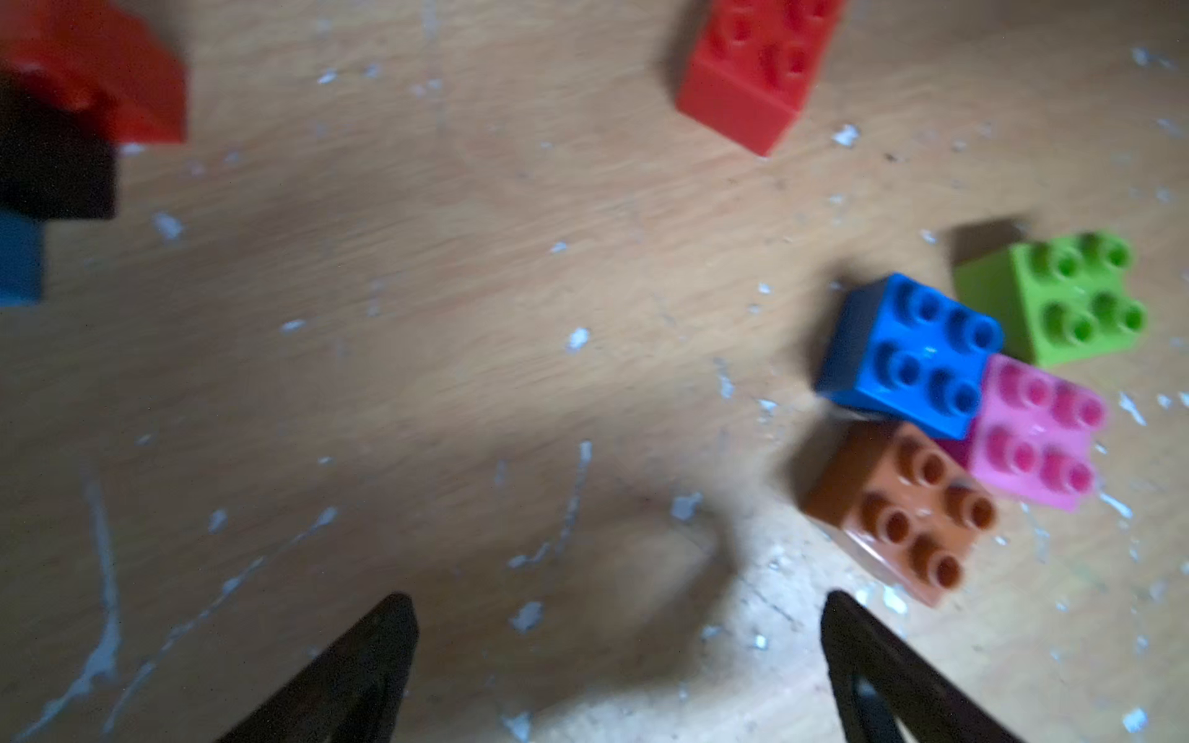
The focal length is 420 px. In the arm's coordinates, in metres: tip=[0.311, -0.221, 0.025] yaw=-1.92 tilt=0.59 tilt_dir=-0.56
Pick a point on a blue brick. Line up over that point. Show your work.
Blue brick: pixel (910, 351)
Going straight down, the gripper lands at: (599, 584)
Error right in the picture ≈ 0.073 m
Error up in the picture ≈ 0.056 m
Picture right, in the arm's axes = (cos(yaw), sin(yaw)) = (cos(-1.92), sin(-1.92)) = (-0.342, -0.940)
Picture up, in the arm's axes = (-sin(yaw), cos(yaw)) = (0.940, -0.342)
Move = error right × picture right + error up × picture up = 0.073 × (-0.342, -0.940) + 0.056 × (0.940, -0.342) = (0.028, -0.088) m
New position = tip + move = (0.311, -0.221) + (0.028, -0.088) = (0.339, -0.309) m
Distance to move = √(0.028² + (-0.088)²) = 0.092 m
Lined up before moving (within 0.02 m)? 0.092 ≥ 0.02, so no
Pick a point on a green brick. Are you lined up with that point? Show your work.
Green brick: pixel (1062, 308)
Going straight down, the gripper lands at: (599, 584)
Error right in the picture ≈ 0.120 m
Error up in the picture ≈ 0.068 m
Picture right, in the arm's axes = (cos(yaw), sin(yaw)) = (cos(-1.92), sin(-1.92)) = (-0.342, -0.940)
Picture up, in the arm's axes = (-sin(yaw), cos(yaw)) = (0.940, -0.342)
Move = error right × picture right + error up × picture up = 0.120 × (-0.342, -0.940) + 0.068 × (0.940, -0.342) = (0.023, -0.136) m
New position = tip + move = (0.311, -0.221) + (0.023, -0.136) = (0.334, -0.357) m
Distance to move = √(0.023² + (-0.136)²) = 0.138 m
Lined up (within 0.02 m)? 0.138 ≥ 0.02, so no
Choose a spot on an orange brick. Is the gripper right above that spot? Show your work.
Orange brick: pixel (898, 504)
Going straight down, the gripper lands at: (599, 584)
Error right in the picture ≈ 0.072 m
Error up in the picture ≈ 0.021 m
Picture right, in the arm's axes = (cos(yaw), sin(yaw)) = (cos(-1.92), sin(-1.92)) = (-0.342, -0.940)
Picture up, in the arm's axes = (-sin(yaw), cos(yaw)) = (0.940, -0.342)
Move = error right × picture right + error up × picture up = 0.072 × (-0.342, -0.940) + 0.021 × (0.940, -0.342) = (-0.005, -0.075) m
New position = tip + move = (0.311, -0.221) + (-0.005, -0.075) = (0.306, -0.296) m
Distance to move = √((-0.005)² + (-0.075)²) = 0.075 m
Lined up (within 0.02 m)? 0.075 ≥ 0.02, so no
